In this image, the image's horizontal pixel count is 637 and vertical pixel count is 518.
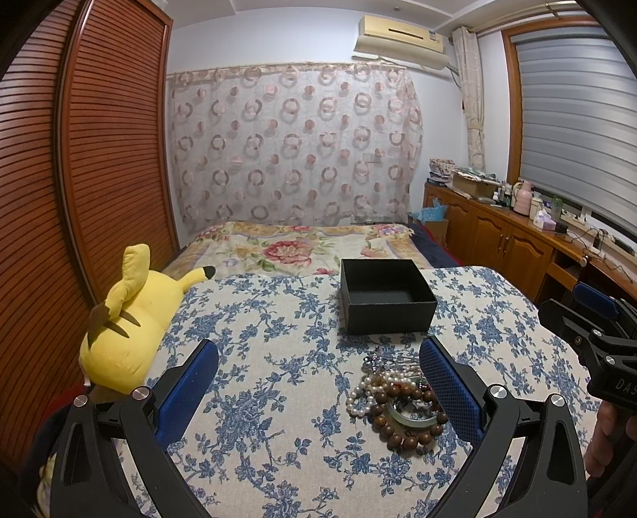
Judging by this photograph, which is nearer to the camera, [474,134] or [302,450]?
[302,450]

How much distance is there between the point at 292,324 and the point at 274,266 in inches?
30.64

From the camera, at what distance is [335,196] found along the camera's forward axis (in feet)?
7.320

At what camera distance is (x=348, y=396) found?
25.2 cm

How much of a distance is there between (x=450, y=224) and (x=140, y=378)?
2.194m

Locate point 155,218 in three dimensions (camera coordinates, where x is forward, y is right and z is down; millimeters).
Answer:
(1062, -828, -216)

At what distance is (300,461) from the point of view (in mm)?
180

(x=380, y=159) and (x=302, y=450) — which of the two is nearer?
(x=302, y=450)

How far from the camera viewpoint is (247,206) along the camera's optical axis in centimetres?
217.7

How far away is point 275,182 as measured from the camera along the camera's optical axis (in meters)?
2.119

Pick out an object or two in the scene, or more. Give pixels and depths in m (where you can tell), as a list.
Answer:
- floral cover (303, 250): 1.315 m
- yellow plush toy (129, 326): 0.459 m
- wooden wardrobe (77, 177)
- wooden cabinet (513, 246): 1.205 m

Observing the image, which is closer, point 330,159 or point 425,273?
point 425,273

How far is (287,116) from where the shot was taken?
6.182ft

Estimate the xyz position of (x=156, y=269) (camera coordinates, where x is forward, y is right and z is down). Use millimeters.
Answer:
(1050, -809, 42)

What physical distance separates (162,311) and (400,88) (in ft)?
7.967

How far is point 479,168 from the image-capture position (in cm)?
180.5

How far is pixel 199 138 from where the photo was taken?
6.062 feet

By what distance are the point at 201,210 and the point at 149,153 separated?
1226 mm
